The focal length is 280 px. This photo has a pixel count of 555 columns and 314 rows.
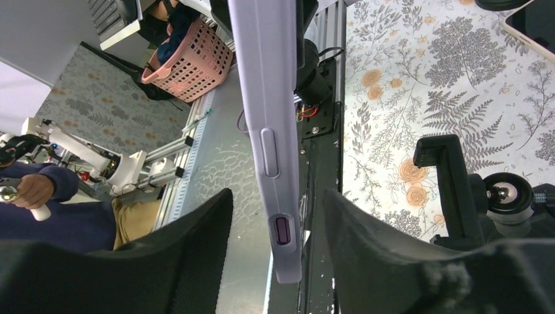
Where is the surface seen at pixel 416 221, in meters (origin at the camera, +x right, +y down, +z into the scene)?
(0.185, 0.083, 0.382)

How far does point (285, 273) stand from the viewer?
13.1 cm

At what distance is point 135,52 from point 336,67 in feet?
6.883

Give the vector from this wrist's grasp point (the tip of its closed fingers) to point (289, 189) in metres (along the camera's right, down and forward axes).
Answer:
(0.004, -0.008, -0.046)

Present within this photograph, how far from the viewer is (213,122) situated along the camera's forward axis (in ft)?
2.814

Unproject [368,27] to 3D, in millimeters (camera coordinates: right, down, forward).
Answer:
(191, -288, 612)

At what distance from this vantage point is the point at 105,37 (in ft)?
2.903

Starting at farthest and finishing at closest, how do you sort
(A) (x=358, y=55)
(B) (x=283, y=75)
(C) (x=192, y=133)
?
(C) (x=192, y=133), (A) (x=358, y=55), (B) (x=283, y=75)

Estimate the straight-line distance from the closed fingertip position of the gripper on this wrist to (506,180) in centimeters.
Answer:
14.2

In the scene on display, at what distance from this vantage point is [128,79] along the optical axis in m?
2.144

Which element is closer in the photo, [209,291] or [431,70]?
[209,291]

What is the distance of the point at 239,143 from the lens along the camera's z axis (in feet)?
2.366

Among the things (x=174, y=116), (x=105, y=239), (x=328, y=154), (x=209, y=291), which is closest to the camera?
(x=209, y=291)

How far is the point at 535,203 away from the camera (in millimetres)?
169

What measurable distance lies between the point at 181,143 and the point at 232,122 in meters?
0.204

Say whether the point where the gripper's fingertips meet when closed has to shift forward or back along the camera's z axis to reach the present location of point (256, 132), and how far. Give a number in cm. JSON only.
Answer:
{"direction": "back", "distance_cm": 5.8}

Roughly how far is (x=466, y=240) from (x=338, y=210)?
0.302ft

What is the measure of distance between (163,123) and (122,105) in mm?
325

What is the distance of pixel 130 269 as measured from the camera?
0.050 m

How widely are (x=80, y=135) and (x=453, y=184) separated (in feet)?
6.969

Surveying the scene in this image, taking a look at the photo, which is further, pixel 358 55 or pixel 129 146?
pixel 129 146

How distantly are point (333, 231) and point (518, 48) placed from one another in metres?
0.454

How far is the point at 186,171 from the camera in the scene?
83.1 centimetres

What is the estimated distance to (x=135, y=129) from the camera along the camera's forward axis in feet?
6.800

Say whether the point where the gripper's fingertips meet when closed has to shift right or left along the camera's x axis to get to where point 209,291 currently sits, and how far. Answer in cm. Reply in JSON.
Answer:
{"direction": "left", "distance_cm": 2.5}

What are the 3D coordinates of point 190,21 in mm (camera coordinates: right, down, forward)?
(-264, -411, 831)

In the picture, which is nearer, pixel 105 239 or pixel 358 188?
pixel 358 188
